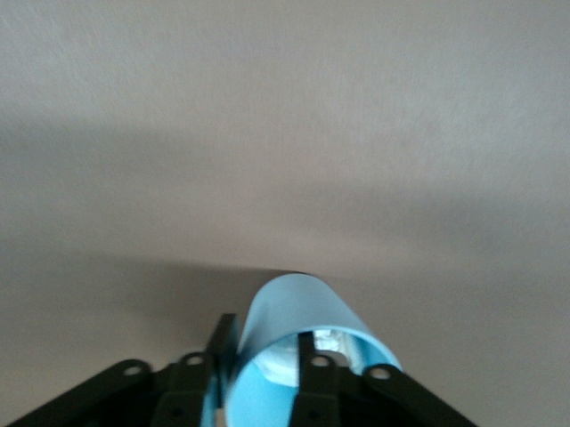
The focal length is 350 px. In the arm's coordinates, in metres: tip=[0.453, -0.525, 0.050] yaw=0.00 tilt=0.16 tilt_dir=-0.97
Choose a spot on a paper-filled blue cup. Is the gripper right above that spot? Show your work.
Paper-filled blue cup: pixel (294, 304)
Spot straight below the gripper: (263, 298)
Gap right in the picture ~ 0.014 m
Gap up in the picture ~ 0.021 m
Picture right, in the arm's axes = (cos(yaw), sin(yaw)) = (cos(0.00), sin(0.00)) = (1.000, 0.000)
Picture up, in the arm's axes = (-sin(yaw), cos(yaw)) = (0.000, 1.000)
Move = gap right * picture right + gap up * picture up = 0.014 * (1.000, 0.000) + 0.021 * (0.000, 1.000) = (0.014, 0.021) m
New position = tip + move = (0.453, -0.525) + (0.014, 0.021) = (0.467, -0.504) m
Length of the move = sqrt(0.014**2 + 0.021**2) = 0.025 m
Lined up (within 0.02 m)? 0.025 >= 0.02, so no
